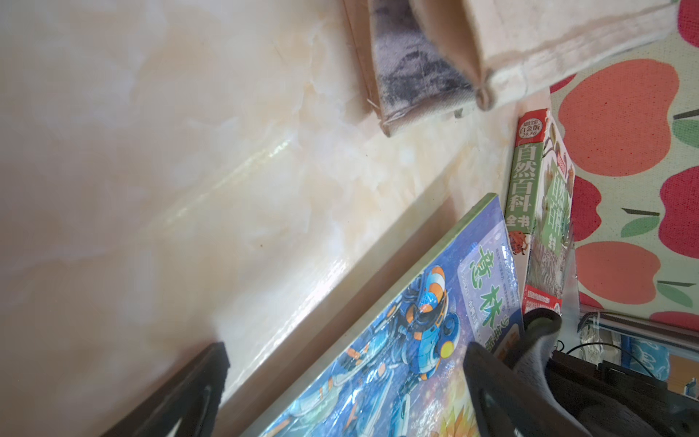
Next target the book at pixel (384, 384): what gripper-frame move gets the fingertips there? Use centimetres. Count left and up and forward as positive.
[-2.2, -5.1, 1.8]

